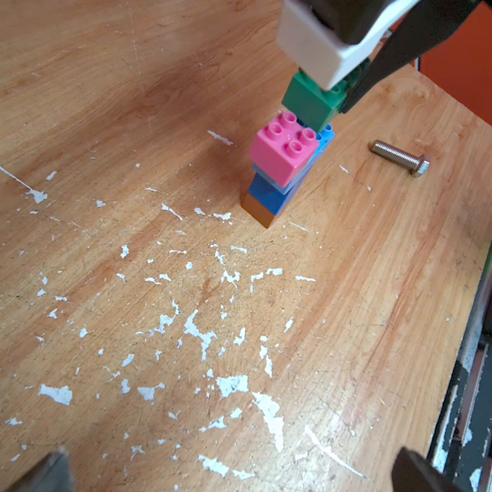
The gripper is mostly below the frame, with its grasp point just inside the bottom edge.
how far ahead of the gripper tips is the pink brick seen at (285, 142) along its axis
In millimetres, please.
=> 159 mm
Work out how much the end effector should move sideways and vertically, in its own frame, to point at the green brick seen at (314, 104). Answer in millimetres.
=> 53 mm to the right, then 89 mm up
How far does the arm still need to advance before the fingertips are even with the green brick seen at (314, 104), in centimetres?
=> 16.1 cm
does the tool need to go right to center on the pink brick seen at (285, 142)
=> yes
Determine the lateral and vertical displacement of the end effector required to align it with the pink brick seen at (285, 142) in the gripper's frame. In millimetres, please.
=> 37 mm to the right, then 68 mm up
